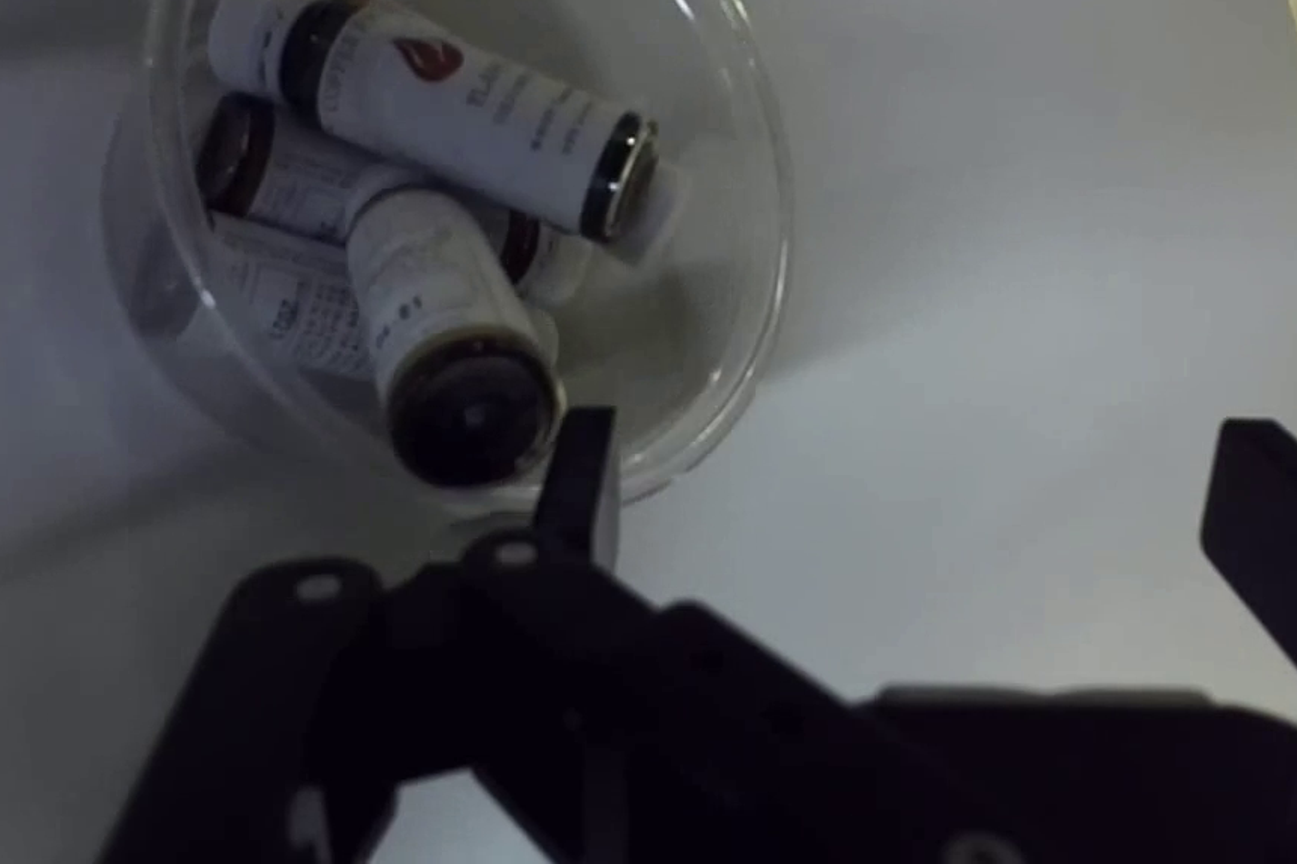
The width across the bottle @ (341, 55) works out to 23 millimeters.
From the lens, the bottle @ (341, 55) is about 186 millimeters away.
